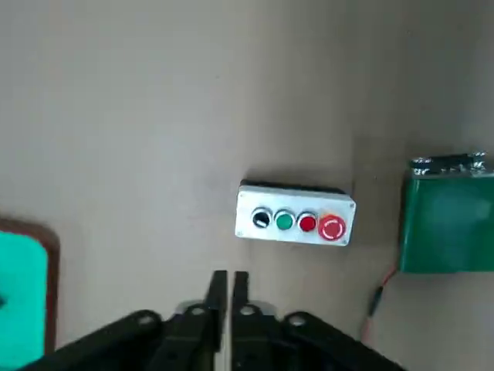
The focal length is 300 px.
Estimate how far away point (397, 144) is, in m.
0.47
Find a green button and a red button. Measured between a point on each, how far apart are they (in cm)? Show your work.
Green button: at (283, 220), depth ≈ 42.4 cm
Red button: at (332, 226), depth ≈ 41.7 cm
Offset in the image plane ≈ 6.7 cm
Depth offset = 42.4 − 41.7 = 0.7 cm
Total distance = √(offset in the image plane² + depth offset²) = √(6.7² + 0.7²) = 6.7 cm
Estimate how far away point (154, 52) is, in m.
0.43
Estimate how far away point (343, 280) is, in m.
0.54
